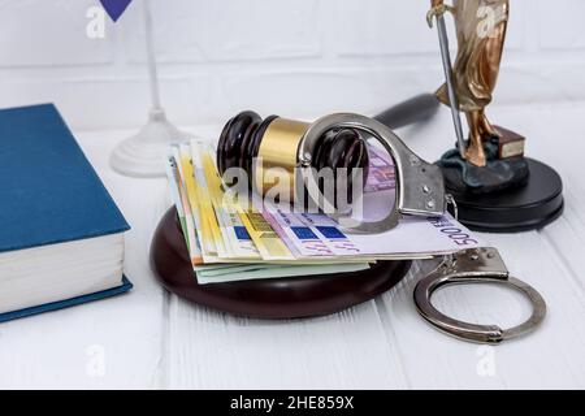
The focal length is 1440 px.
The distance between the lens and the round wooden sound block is 0.774 m.
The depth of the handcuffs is 0.817 m.
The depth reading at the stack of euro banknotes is 0.801 m.
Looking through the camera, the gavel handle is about 1.033 m away.
